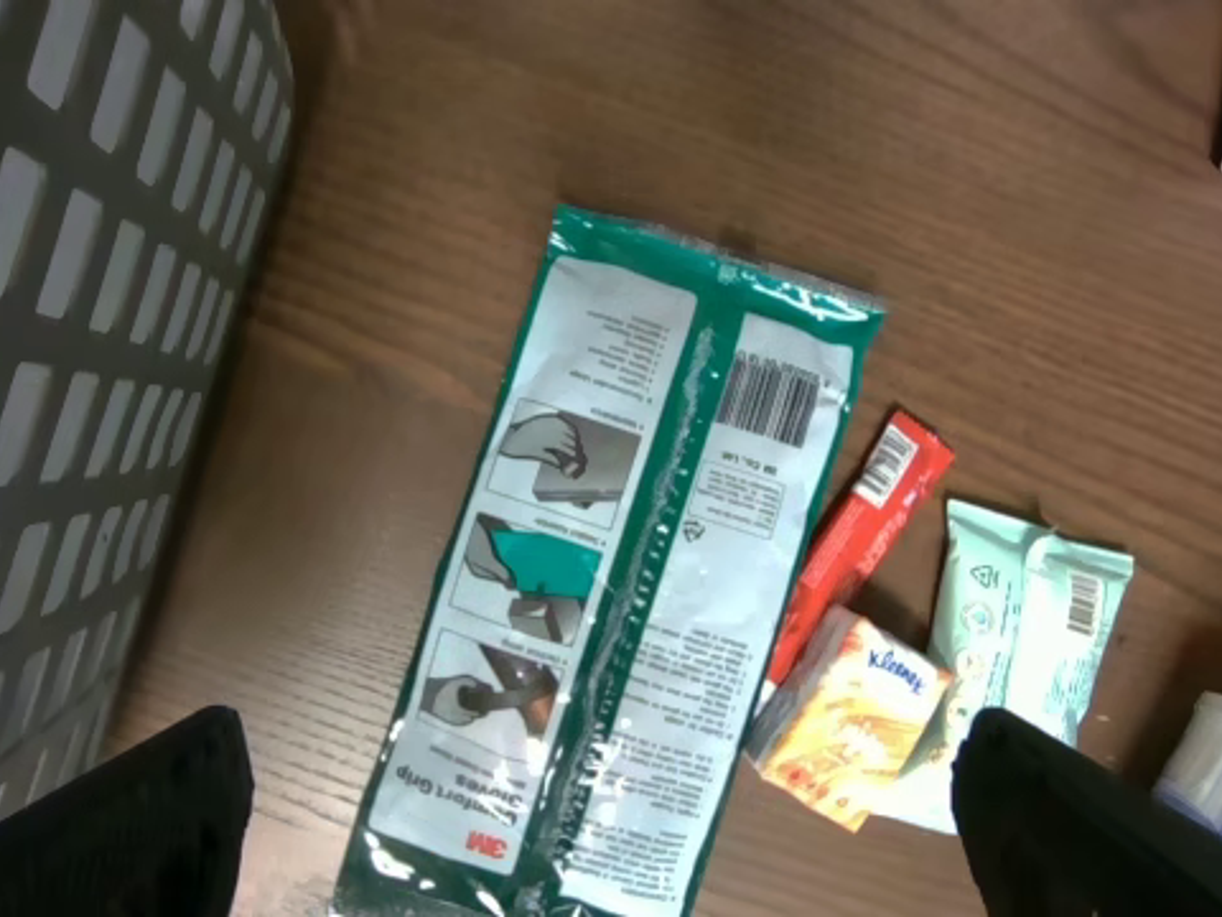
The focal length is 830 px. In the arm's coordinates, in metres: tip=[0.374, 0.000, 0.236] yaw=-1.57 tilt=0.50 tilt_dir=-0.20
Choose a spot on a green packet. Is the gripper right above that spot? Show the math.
Green packet: at (681, 383)
Where the gripper would land: (533, 565)
Error right in the picture ≈ 0.057 m
Error up in the picture ≈ 0.071 m
Picture right, in the arm's axes = (cos(yaw), sin(yaw)) = (cos(-1.57), sin(-1.57)) = (0.001, -1.000)
Picture up, in the arm's axes = (-sin(yaw), cos(yaw)) = (1.000, 0.001)
Move = error right * picture right + error up * picture up = 0.057 * (0.001, -1.000) + 0.071 * (1.000, 0.001) = (0.071, -0.057) m
New position = tip + move = (0.374, 0.000) + (0.071, -0.057) = (0.445, -0.057) m
Distance to move = sqrt(0.071^2 + (-0.057)^2) = 0.091 m
Lined up (within 0.02 m)? 0.091 >= 0.02, so no
